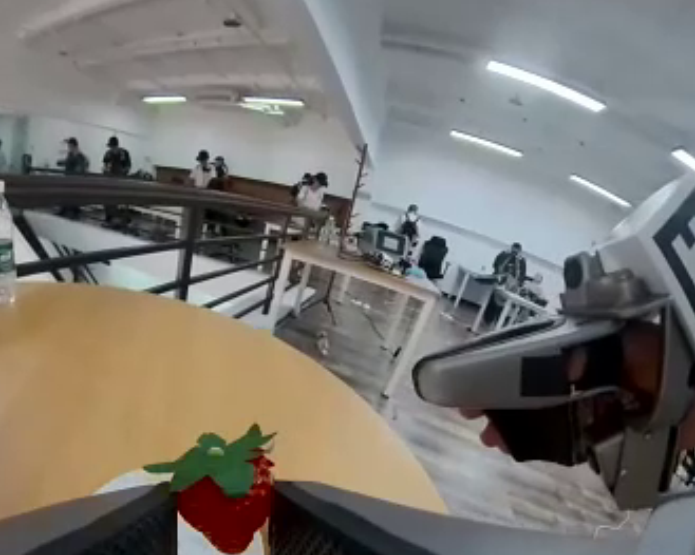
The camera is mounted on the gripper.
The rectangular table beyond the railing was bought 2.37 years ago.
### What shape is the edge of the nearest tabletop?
Curved and rounded

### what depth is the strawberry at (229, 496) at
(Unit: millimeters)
80 mm

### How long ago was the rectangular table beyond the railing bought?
2.37 years ago

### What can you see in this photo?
There's a strawberry, a round wooden-topped table, a dark railing, a rectangular table, ceiling lights, a gripper and several people in the background.

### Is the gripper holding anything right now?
Yes, it has a red strawberry with green leaves between its jaws.

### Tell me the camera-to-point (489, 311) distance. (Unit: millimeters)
5844 mm

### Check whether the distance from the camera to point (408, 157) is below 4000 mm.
no

